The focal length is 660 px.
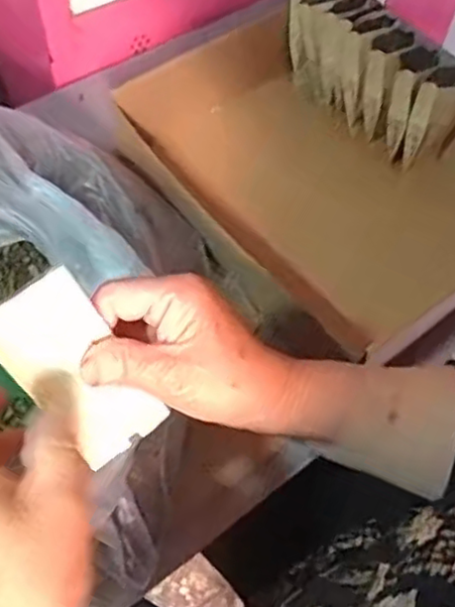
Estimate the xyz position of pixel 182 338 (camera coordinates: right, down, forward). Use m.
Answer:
(-0.022, 0.017, 0.328)

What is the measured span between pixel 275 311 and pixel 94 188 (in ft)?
0.594

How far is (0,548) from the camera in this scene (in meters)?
0.256

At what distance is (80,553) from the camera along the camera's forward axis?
26.7cm

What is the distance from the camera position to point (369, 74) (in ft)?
1.952

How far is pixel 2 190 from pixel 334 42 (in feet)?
1.153

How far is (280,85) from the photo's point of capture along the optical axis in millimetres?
694

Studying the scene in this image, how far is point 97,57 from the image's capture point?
84.7cm

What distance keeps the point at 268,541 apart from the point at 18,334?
1.237 ft

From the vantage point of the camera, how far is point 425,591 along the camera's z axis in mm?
263

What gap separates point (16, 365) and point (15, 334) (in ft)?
0.051

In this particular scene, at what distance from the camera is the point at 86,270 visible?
1.471 ft

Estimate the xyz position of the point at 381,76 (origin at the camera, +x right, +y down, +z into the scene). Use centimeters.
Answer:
(13.6, -20.1, 58.2)

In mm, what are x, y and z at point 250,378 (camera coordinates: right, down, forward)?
(11, 37, 332)

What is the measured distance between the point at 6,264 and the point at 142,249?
97 mm

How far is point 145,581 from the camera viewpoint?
16.10 inches

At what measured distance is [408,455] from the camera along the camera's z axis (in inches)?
14.53

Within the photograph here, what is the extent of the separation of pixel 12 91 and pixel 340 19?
1.784 feet
